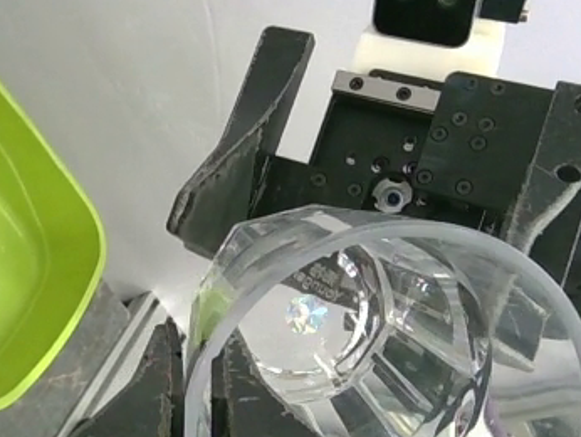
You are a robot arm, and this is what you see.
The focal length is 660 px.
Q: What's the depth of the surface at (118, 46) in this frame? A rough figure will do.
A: 0.66 m
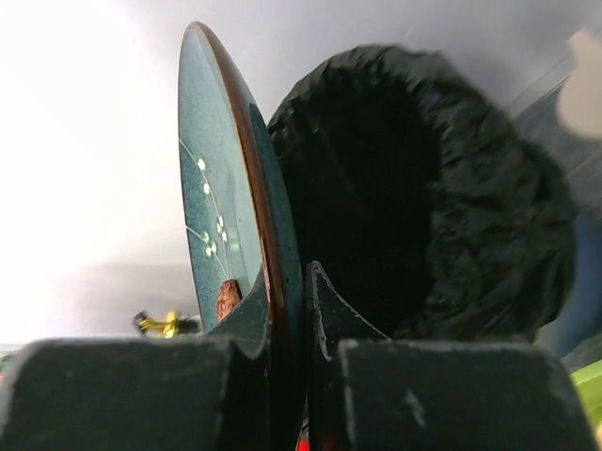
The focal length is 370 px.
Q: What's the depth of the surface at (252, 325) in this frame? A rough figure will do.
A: 0.09 m
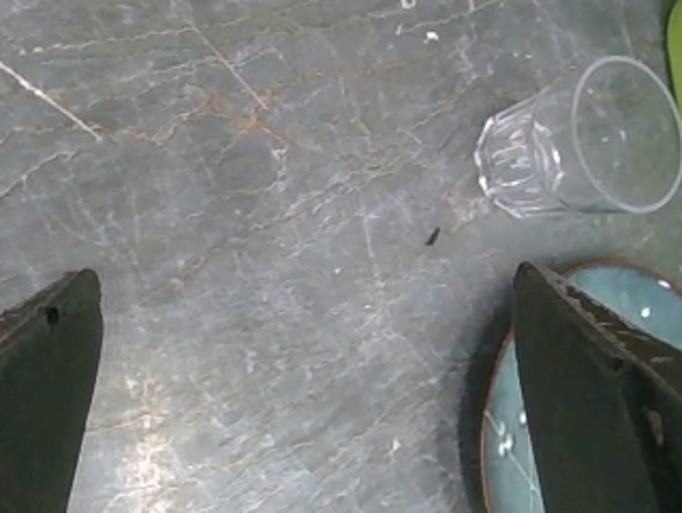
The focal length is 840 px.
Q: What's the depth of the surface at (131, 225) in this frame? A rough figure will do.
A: 0.39 m
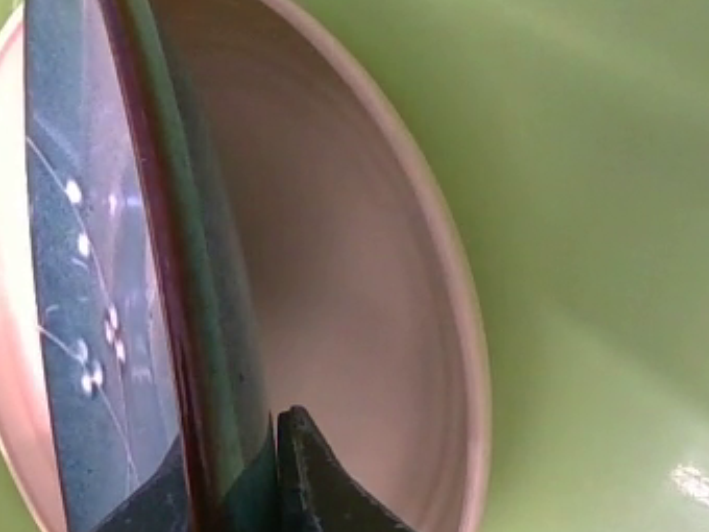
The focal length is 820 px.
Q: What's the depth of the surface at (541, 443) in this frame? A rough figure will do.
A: 0.18 m
